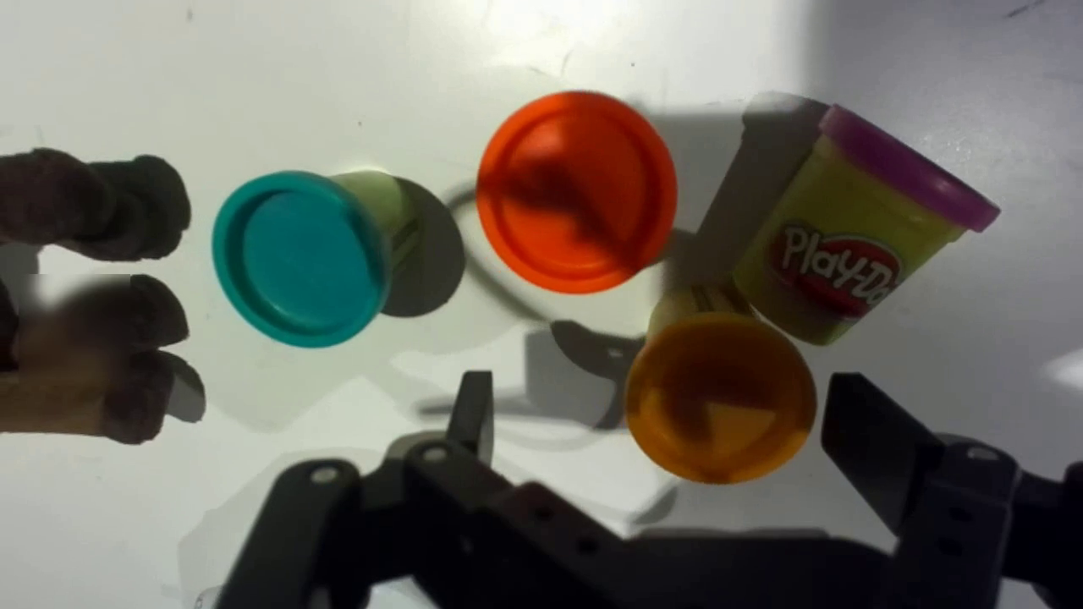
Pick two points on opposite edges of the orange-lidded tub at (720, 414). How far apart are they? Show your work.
Real size: about 5.1 cm
Edges: (646, 455), (776, 330)
Size in the image = sqrt((776 - 646)^2 + (455 - 330)^2) = 180 px
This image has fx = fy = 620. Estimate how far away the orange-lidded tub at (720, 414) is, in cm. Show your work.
Depth = focal length * real size / size in the image = 620 * 5.1 / 180 = 17.6 cm
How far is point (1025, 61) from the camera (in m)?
0.177
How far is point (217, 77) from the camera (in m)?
0.215
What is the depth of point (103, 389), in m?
0.231
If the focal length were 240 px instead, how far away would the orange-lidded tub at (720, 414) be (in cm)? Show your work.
Depth = focal length * real size / size in the image = 240 * 5.1 / 180 = 6.8 cm
